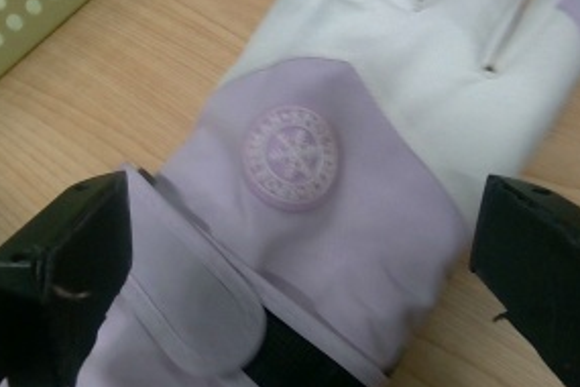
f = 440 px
Suppose you trimmed away the right half of the picture. Would most of the glove seen at (391, 94) remain? -> no
To narrow the gap between the round snowflake badge seen at (290, 143) and the glove seen at (391, 94) by nudging only the glove seen at (391, 94), which side of the glove seen at (391, 94) do you touch, right or left, in the camera's view? -> right
